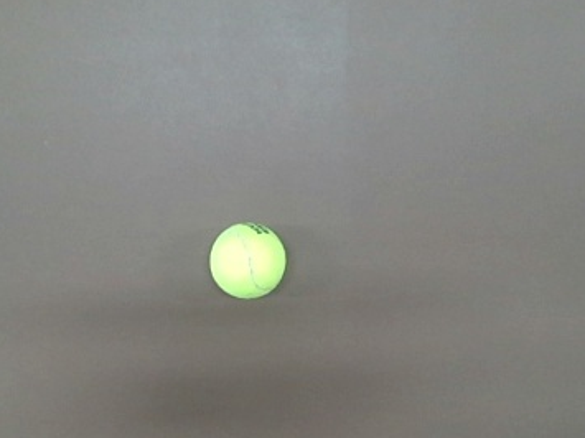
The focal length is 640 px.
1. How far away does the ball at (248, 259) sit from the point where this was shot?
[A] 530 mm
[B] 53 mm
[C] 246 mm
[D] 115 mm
[A]
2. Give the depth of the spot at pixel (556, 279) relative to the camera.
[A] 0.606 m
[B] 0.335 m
[A]
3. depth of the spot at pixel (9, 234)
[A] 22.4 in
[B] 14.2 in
[A]
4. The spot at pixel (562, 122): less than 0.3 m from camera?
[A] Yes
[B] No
[B]
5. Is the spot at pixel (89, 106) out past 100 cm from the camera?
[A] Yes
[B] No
[B]
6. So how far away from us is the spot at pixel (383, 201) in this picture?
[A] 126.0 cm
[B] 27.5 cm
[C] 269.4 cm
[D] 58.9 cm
[D]
